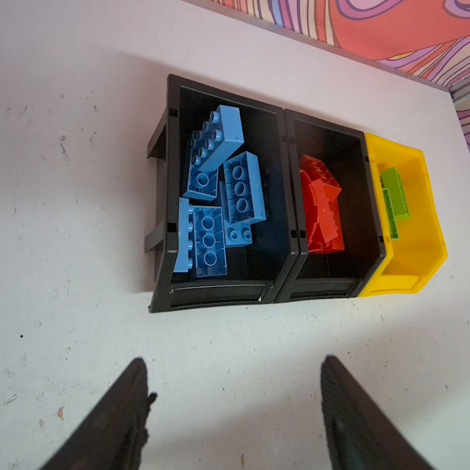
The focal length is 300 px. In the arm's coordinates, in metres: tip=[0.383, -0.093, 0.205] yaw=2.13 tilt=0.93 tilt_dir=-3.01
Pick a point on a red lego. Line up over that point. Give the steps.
Red lego: at (322, 188)
Spot straight below the gripper: (126, 344)
Error right in the picture ~ 0.170 m
Error up in the picture ~ 0.139 m
Picture right, in the arm's axes = (cos(yaw), sin(yaw)) = (cos(2.13), sin(2.13)) = (-0.531, 0.848)
Picture up, in the arm's axes = (-sin(yaw), cos(yaw)) = (-0.848, -0.531)
Move = error right * picture right + error up * picture up = 0.170 * (-0.531, 0.848) + 0.139 * (-0.848, -0.531) = (-0.208, 0.070) m
Goal = tip + move = (0.383, -0.093) + (-0.208, 0.070) = (0.175, -0.023) m
Distance to move = sqrt((-0.208)**2 + 0.070**2) = 0.219 m
Already lined up (within 0.02 m)? 0.219 >= 0.02, so no
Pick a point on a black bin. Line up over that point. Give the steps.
Black bin: at (260, 264)
Spot straight below the gripper: (126, 344)
Error right in the picture ~ 0.115 m
Error up in the picture ~ 0.066 m
Picture right, in the arm's axes = (cos(yaw), sin(yaw)) = (cos(2.13), sin(2.13)) = (-0.531, 0.848)
Picture up, in the arm's axes = (-sin(yaw), cos(yaw)) = (-0.848, -0.531)
Move = error right * picture right + error up * picture up = 0.115 * (-0.531, 0.848) + 0.066 * (-0.848, -0.531) = (-0.117, 0.062) m
Goal = tip + move = (0.383, -0.093) + (-0.117, 0.062) = (0.266, -0.031) m
Distance to move = sqrt((-0.117)**2 + 0.062**2) = 0.132 m
Already lined up (within 0.02 m)? 0.132 >= 0.02, so no
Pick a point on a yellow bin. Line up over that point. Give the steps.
Yellow bin: at (416, 255)
Spot straight below the gripper: (126, 344)
Error right in the picture ~ 0.367 m
Error up in the picture ~ 0.096 m
Picture right, in the arm's axes = (cos(yaw), sin(yaw)) = (cos(2.13), sin(2.13)) = (-0.531, 0.848)
Picture up, in the arm's axes = (-sin(yaw), cos(yaw)) = (-0.848, -0.531)
Move = error right * picture right + error up * picture up = 0.367 * (-0.531, 0.848) + 0.096 * (-0.848, -0.531) = (-0.276, 0.260) m
Goal = tip + move = (0.383, -0.093) + (-0.276, 0.260) = (0.107, 0.167) m
Distance to move = sqrt((-0.276)**2 + 0.260**2) = 0.379 m
Already lined up (within 0.02 m)? 0.379 >= 0.02, so no
